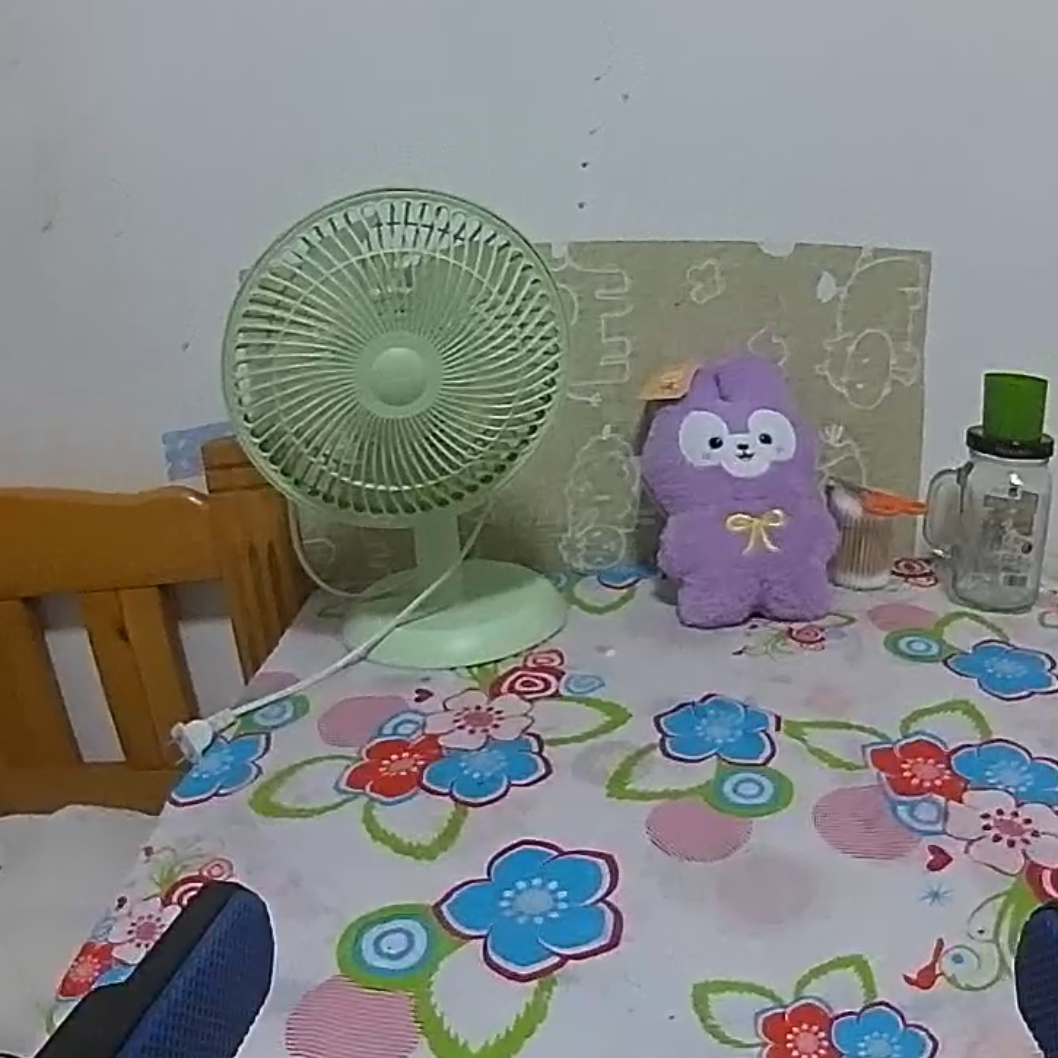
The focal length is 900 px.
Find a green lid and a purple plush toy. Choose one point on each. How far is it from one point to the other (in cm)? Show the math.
Green lid: at (1014, 407), depth ~ 63.0 cm
Purple plush toy: at (743, 498), depth ~ 65.8 cm
Offset in the image plane ~ 22.2 cm
Depth offset = 65.8 - 63.0 = 2.8 cm
Total distance = sqrt(offset in the image plane**2 + depth offset**2) = sqrt(22.2**2 + 2.8**2) = 22.4 cm
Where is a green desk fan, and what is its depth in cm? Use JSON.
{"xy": [404, 410], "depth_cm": 50.5}
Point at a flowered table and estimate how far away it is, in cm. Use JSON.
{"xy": [631, 1016], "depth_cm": 33.2}
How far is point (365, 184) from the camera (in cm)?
64.7
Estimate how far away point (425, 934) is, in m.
0.374
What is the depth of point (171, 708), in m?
0.780
